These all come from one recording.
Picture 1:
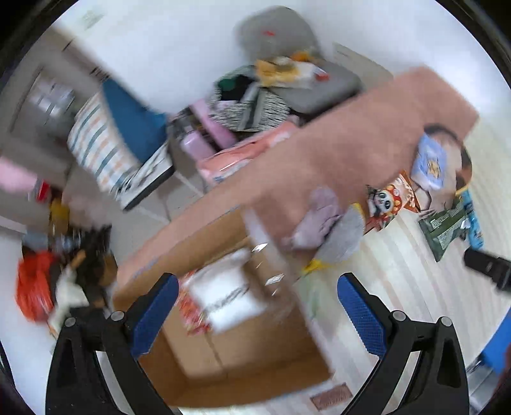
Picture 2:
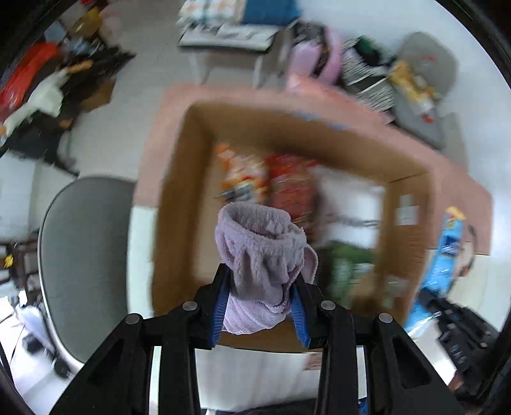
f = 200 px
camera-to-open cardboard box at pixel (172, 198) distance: 0.20 meters.
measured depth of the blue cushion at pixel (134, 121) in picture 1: 0.75 meters.
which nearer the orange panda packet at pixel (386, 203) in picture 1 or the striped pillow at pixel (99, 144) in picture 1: The orange panda packet.
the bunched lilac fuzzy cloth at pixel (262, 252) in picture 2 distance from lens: 0.10 meters.
